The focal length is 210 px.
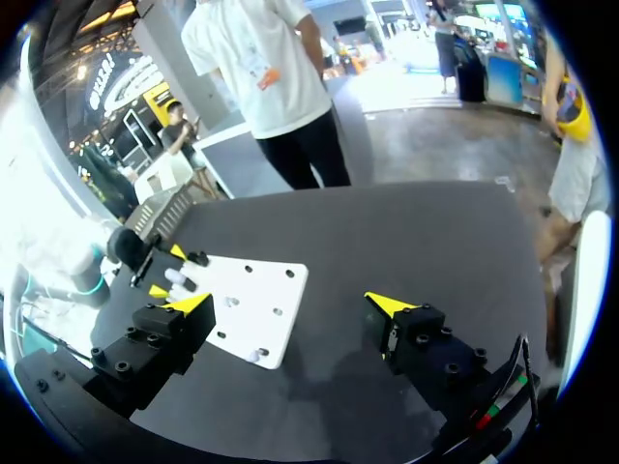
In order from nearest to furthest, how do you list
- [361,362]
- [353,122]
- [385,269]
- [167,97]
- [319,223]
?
[361,362], [385,269], [319,223], [353,122], [167,97]

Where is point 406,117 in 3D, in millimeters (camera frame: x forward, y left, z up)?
(1855, -1242, 1235)

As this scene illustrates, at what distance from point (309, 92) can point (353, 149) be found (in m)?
0.735

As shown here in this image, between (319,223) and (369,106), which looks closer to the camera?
(319,223)

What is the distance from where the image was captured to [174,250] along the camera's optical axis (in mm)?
377

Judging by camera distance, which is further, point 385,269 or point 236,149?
point 236,149

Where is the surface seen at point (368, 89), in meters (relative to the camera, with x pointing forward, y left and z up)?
(2.372, -1.040, 1.990)

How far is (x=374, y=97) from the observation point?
2316 millimetres

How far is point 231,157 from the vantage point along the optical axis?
1624 millimetres

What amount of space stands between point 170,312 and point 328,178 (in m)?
0.946

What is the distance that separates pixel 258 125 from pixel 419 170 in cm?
119.5

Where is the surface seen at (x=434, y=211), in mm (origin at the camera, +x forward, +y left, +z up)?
(271, -217, 23)

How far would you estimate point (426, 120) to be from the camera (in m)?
1.688

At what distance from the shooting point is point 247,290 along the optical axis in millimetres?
311

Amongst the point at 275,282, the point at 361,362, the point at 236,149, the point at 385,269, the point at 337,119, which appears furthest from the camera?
the point at 236,149

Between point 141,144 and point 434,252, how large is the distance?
262.59 inches

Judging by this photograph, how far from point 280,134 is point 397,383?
2.700 ft

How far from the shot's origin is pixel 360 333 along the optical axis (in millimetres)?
212

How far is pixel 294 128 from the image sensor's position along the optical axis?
0.727m

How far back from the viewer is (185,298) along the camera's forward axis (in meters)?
0.351

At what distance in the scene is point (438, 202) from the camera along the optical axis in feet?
0.912

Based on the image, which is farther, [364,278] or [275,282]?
[275,282]

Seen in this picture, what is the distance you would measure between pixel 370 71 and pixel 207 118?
268.9cm
